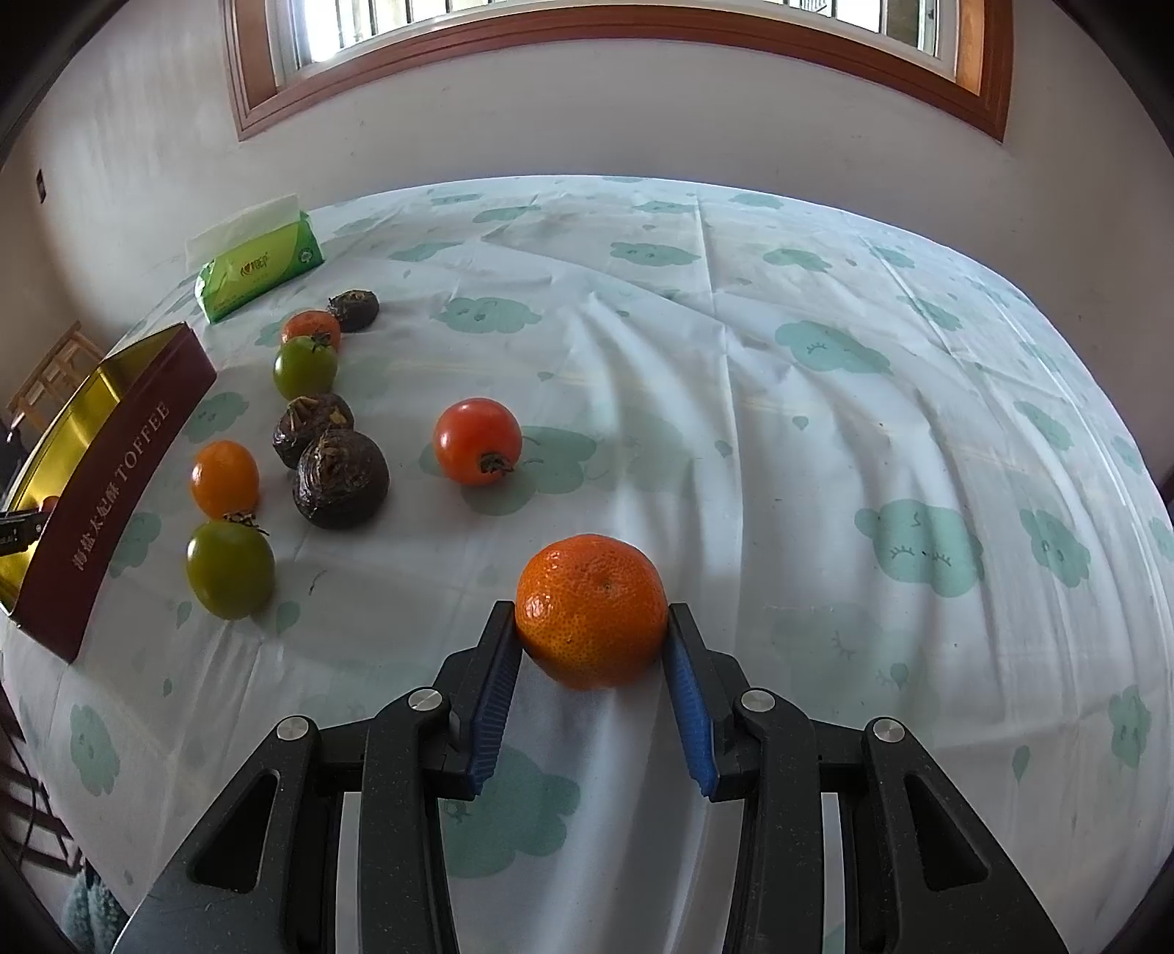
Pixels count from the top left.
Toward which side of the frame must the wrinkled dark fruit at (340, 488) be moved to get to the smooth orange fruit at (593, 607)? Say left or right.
right
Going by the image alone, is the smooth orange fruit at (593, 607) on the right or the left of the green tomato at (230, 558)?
right
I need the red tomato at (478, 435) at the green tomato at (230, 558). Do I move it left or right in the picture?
left
